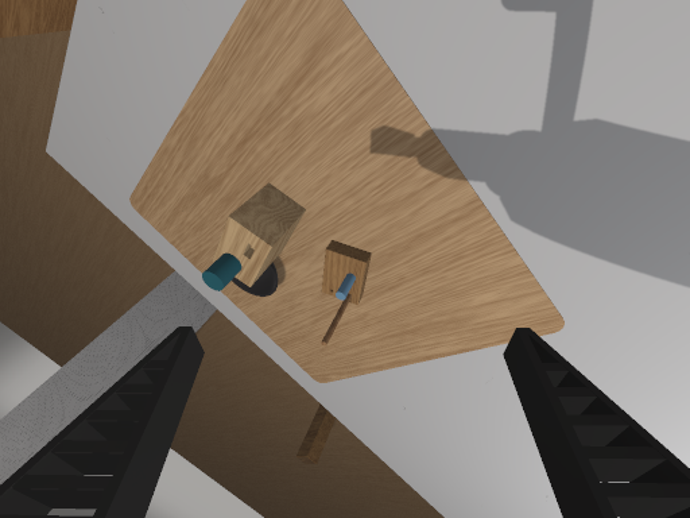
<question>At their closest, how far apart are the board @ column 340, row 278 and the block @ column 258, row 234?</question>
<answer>4 centimetres</answer>
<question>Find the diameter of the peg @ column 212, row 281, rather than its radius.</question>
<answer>2 centimetres</answer>
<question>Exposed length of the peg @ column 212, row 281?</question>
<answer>3 centimetres</answer>
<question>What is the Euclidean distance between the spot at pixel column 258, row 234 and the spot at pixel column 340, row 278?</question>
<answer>10 centimetres</answer>
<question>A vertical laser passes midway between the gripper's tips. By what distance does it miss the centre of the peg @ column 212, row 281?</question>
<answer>22 centimetres</answer>
